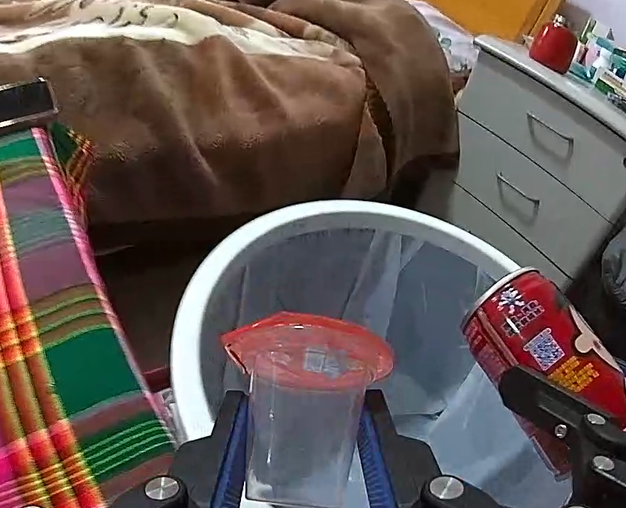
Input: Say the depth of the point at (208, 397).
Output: 0.170 m
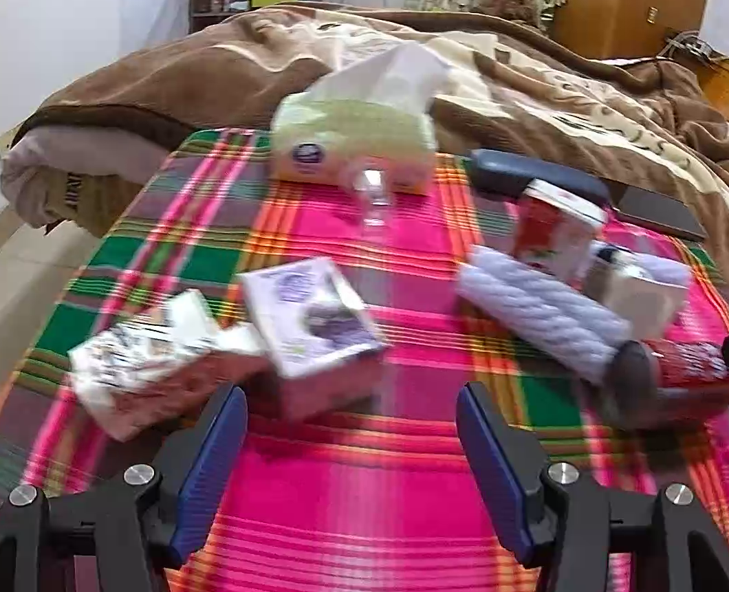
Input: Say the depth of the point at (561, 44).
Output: 1.926 m
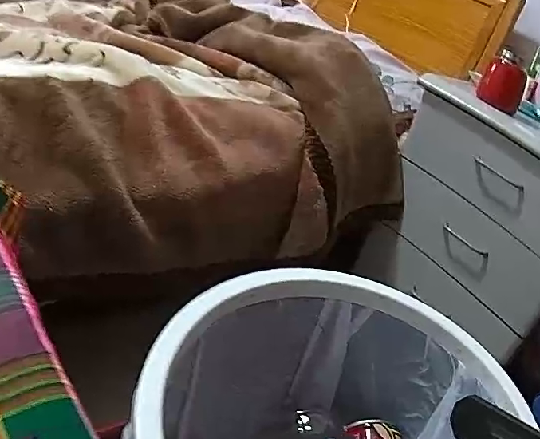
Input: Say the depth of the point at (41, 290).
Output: 0.550 m
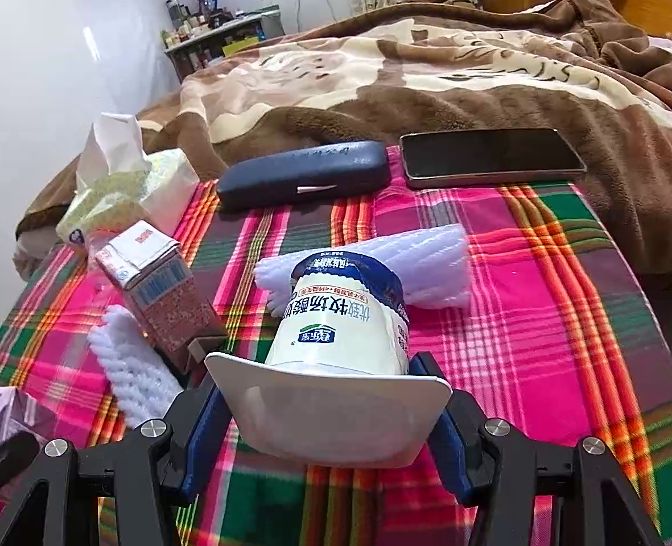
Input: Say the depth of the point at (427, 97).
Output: 0.425 m
